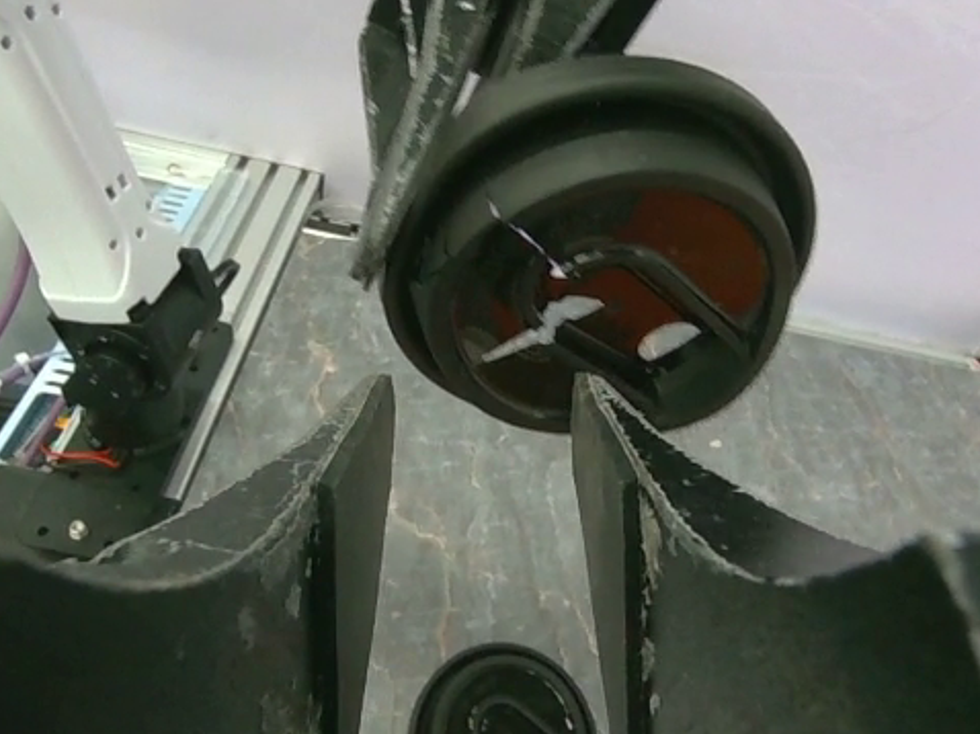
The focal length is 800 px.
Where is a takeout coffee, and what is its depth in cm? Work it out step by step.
Pixel: (503, 724)
Edges: (413, 710), (589, 710)
Size in the image = 589 - 413 = 176 px
Real size ≈ 8.3 cm
Depth = focal length * real size / size in the image = 800 * 8.3 / 176 = 37.7 cm
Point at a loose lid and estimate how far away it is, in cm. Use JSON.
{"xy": [663, 187], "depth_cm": 13.6}
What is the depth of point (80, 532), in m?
0.48
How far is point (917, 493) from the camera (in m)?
0.64
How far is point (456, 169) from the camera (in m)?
0.14
